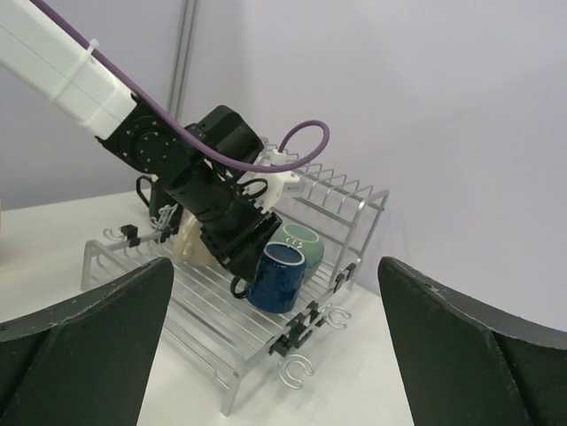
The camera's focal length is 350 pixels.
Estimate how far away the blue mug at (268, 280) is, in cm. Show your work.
Real span ≈ 10.8 cm
Endpoints: (256, 306), (286, 244)
Apparent span = √((286 - 256)² + (306 - 244)²) = 69 px
Depth = focal length · real span / apparent span = 350 · 10.8 / 69 = 54.8 cm
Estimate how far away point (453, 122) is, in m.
0.639
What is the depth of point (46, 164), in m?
0.754
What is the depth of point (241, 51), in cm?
83.9
